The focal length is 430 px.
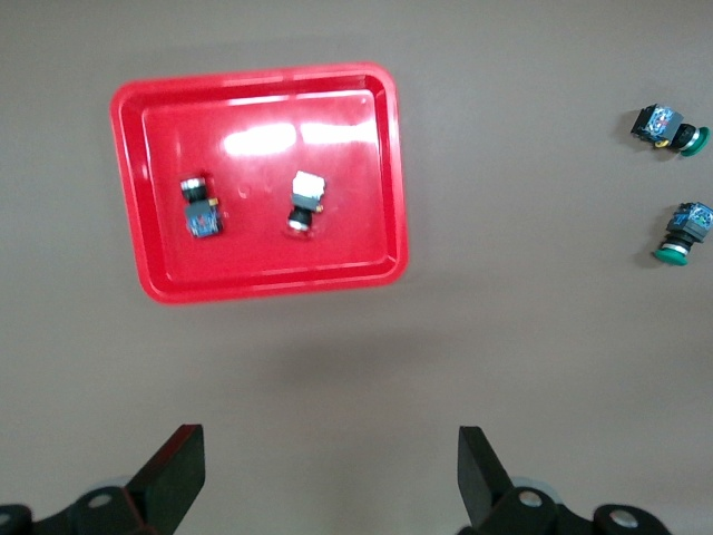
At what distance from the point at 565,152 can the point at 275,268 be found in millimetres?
400

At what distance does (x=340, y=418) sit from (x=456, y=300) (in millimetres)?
228

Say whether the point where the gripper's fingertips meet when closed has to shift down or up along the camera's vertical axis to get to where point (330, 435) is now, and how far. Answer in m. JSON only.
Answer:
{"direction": "down", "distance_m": 0.165}

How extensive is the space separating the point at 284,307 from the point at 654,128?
0.510m

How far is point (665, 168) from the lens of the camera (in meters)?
0.558

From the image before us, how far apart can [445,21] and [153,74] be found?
35.6 cm

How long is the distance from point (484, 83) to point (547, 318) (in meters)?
0.318

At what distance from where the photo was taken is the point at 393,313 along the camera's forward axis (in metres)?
0.576

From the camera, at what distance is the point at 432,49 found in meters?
0.521

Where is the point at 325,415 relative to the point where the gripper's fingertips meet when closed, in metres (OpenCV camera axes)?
(-0.037, 0.135, 0.433)

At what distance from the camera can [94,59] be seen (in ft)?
1.662

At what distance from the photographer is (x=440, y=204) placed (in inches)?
21.81

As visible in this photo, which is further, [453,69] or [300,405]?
[300,405]

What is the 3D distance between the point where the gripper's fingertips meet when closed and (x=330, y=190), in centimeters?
41.6

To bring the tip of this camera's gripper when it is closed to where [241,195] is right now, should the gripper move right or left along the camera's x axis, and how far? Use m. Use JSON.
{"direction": "left", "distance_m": 0.139}

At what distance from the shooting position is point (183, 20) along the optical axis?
1.651ft

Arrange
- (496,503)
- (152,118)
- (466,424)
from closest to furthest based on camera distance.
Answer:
(496,503), (152,118), (466,424)

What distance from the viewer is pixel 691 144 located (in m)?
0.527

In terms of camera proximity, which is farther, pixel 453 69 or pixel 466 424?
pixel 466 424

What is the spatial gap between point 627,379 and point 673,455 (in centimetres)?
14.6

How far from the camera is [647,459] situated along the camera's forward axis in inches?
24.83

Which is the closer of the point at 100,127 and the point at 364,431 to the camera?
the point at 100,127

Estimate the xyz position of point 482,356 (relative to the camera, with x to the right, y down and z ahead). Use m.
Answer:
(0.169, 0.115, 0.592)

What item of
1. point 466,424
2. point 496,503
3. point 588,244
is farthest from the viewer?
point 466,424

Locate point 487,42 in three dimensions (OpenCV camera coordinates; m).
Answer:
(0.155, -0.280, 0.522)

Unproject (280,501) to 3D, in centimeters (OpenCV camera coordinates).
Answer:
(-11.5, 32.9, 61.8)

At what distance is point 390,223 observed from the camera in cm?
54.0
